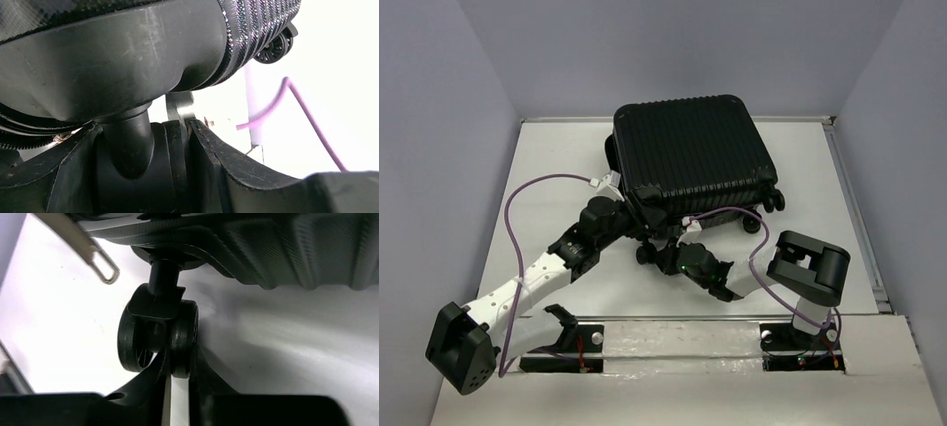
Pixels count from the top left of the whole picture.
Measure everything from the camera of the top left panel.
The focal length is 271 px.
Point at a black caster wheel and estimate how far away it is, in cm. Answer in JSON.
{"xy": [135, 182], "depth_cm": 10.4}
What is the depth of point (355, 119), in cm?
64.2
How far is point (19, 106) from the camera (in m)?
0.086
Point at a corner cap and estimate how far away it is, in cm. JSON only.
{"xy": [107, 71], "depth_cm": 6.7}
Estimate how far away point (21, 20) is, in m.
0.063
